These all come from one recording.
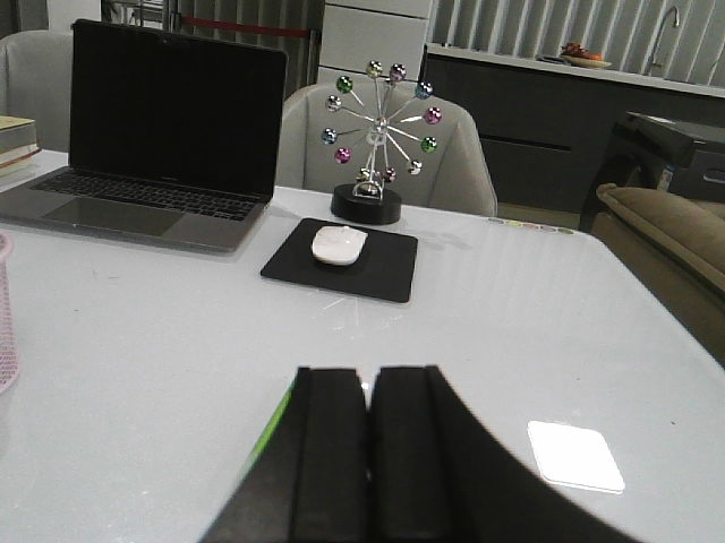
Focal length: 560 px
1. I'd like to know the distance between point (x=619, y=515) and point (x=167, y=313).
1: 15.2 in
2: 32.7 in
1
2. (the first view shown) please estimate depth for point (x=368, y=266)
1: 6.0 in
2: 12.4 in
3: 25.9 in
3
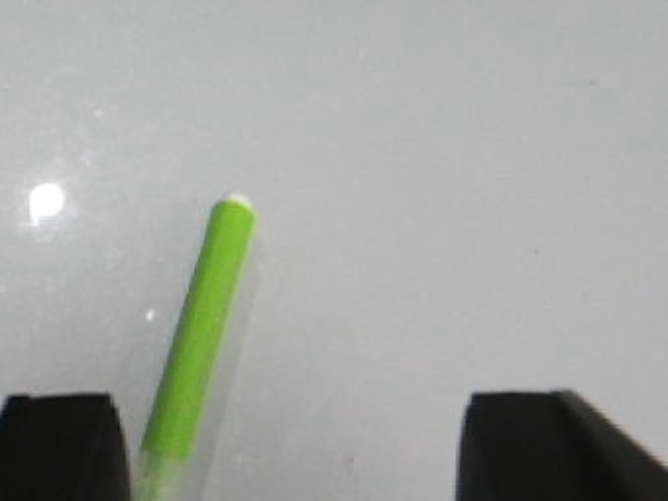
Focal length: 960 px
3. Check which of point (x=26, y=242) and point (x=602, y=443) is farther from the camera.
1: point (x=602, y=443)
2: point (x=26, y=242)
2
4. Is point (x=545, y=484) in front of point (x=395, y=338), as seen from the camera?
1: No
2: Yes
2
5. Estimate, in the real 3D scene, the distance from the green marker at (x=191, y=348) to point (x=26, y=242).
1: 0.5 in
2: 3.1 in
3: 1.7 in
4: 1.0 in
2
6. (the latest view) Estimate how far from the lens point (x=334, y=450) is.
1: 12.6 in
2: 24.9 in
1
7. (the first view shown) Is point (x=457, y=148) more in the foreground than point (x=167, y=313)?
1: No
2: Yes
1
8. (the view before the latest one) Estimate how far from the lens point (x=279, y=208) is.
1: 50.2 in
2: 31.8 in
2
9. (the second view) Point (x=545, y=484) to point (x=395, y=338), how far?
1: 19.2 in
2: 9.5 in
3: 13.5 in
2
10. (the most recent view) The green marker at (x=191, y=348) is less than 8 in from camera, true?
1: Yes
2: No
2
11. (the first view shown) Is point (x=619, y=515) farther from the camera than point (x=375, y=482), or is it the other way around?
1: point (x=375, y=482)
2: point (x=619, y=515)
2
